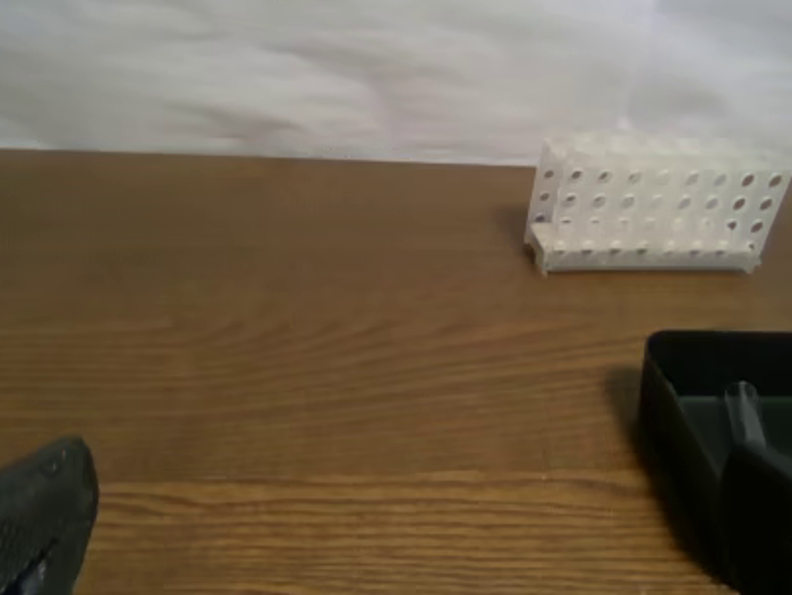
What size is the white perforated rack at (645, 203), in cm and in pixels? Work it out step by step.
Physical size ≈ 18.6 cm
Edges: (530, 204), (780, 201)
Apparent size = √((780 - 530)² + (204 - 201)²) = 250 px
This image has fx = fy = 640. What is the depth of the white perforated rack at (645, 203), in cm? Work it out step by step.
Distance from the camera = focal length × physical size / apparent size = 640 × 18.6 / 250 = 47.6 cm
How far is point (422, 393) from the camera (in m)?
0.360
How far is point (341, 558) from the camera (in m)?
0.270
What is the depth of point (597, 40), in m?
0.593
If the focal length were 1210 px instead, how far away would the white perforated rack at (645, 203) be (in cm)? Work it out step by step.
Distance from the camera = focal length × physical size / apparent size = 1210 × 18.6 / 250 = 90.0 cm
